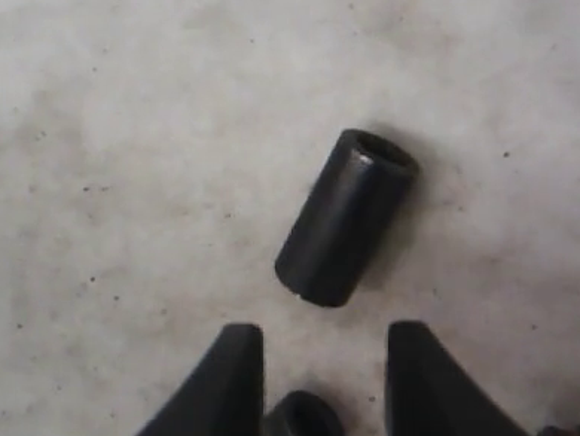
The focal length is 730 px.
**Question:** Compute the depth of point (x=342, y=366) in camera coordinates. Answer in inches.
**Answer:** 7 inches.

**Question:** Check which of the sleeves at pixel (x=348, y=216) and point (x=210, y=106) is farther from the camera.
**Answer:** Point (x=210, y=106).

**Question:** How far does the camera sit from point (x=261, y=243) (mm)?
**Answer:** 168 millimetres.

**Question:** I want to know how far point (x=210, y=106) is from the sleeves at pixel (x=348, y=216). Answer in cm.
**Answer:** 4 centimetres.

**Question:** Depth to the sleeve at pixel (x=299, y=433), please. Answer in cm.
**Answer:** 16 centimetres.

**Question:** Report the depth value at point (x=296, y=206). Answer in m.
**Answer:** 0.16 metres.

